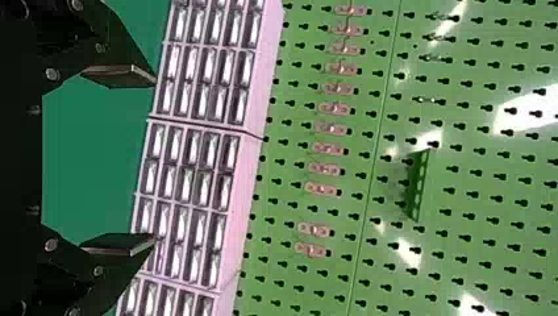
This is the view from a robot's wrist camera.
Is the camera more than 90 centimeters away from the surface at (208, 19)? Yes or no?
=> No.
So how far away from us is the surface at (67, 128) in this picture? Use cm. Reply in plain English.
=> Seen from the camera, the surface at (67, 128) lies at a depth of 43.6 centimeters.
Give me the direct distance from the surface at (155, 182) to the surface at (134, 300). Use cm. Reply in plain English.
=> The surface at (134, 300) lies at a distance from the surface at (155, 182) of about 25.6 centimeters.
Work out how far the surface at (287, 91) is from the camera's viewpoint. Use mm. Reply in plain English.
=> In camera coordinates, the surface at (287, 91) has a depth of 724 millimeters.
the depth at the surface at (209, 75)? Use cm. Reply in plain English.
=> The distance between the lens and the surface at (209, 75) is 59.3 centimeters.
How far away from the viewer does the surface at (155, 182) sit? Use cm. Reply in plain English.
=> In this image, the depth of the surface at (155, 182) is roughly 60.2 centimeters.
